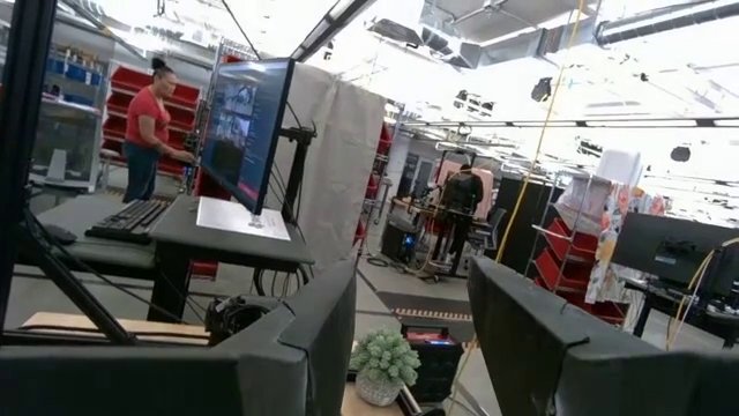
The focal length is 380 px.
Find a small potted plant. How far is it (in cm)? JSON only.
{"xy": [386, 363], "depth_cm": 72.0}
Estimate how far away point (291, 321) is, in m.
0.068
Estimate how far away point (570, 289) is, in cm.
369.6
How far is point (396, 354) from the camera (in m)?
0.735
